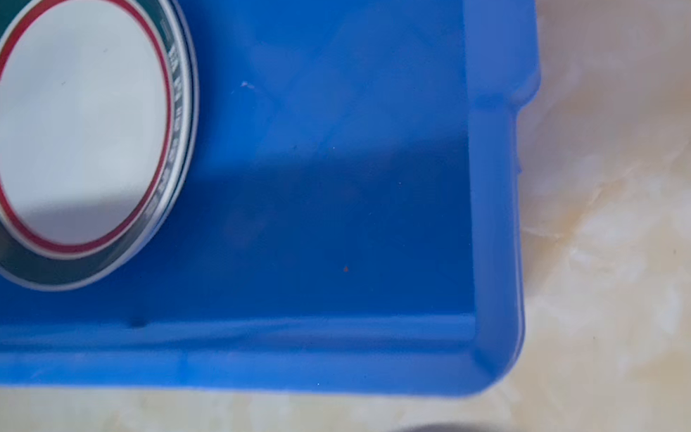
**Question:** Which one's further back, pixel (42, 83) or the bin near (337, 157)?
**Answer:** pixel (42, 83)

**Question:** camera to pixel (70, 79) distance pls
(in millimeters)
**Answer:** 336 mm

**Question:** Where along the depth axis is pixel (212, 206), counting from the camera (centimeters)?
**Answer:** 29.3 cm

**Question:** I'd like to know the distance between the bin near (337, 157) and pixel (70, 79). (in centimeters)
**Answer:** 18.1 cm

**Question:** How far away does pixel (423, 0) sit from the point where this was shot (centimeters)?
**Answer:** 24.4 cm

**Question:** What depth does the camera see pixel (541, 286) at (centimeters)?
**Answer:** 20.2 cm

